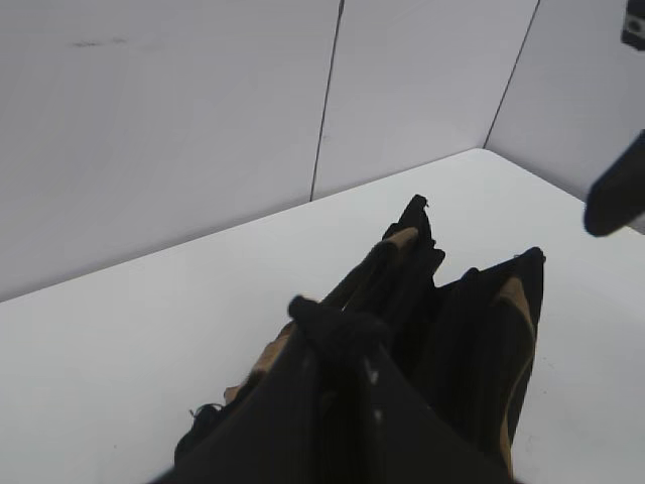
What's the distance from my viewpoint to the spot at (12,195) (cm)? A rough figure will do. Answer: It's roughly 41 centimeters from the lens.
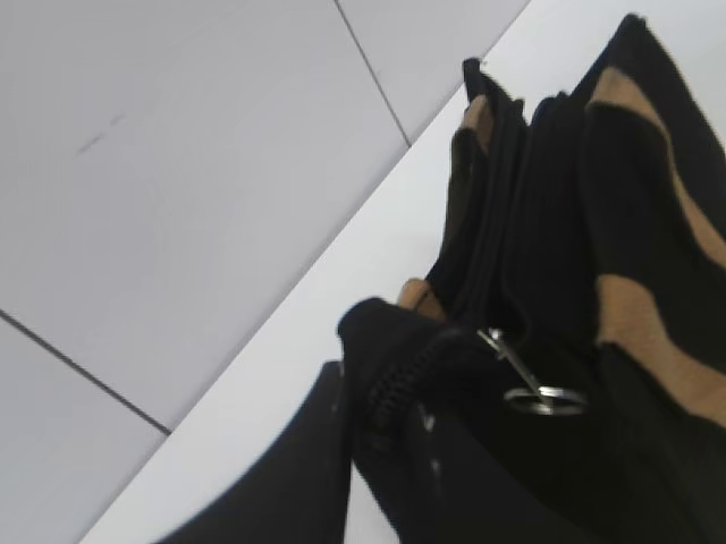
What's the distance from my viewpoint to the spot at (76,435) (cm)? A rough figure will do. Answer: It's roughly 46 centimeters from the lens.
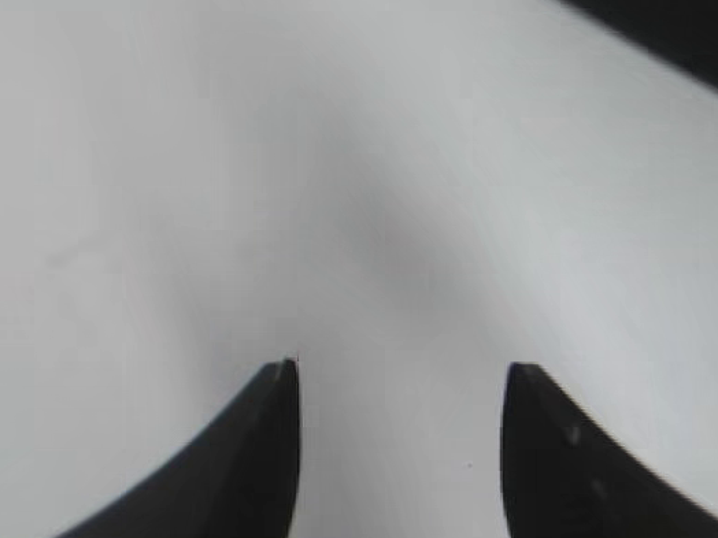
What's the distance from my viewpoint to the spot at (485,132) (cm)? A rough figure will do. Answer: It's roughly 26 centimeters from the lens.
